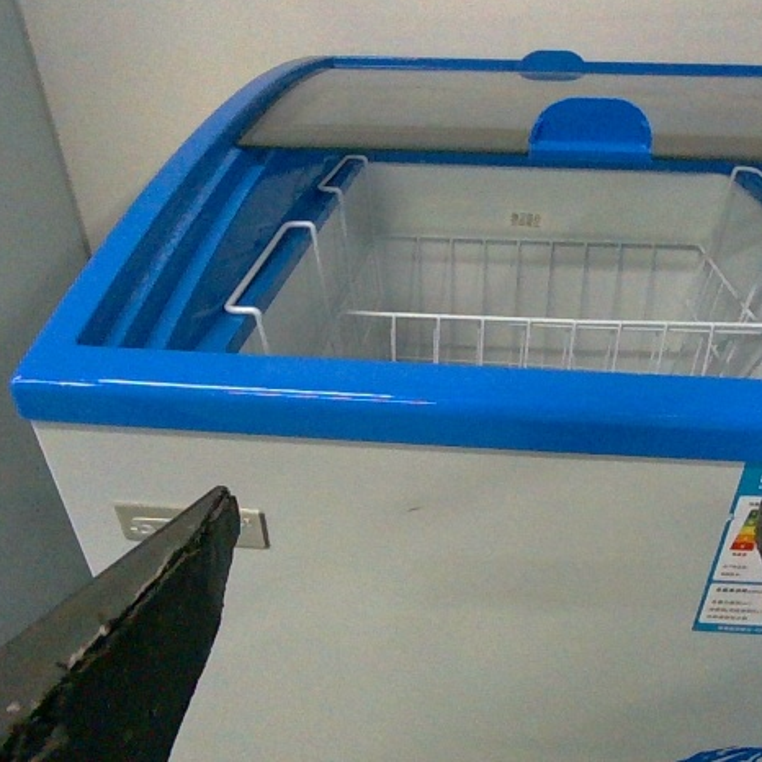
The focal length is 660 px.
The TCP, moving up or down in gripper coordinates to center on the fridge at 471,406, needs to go 0.07m down.
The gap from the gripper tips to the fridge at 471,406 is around 0.15m.
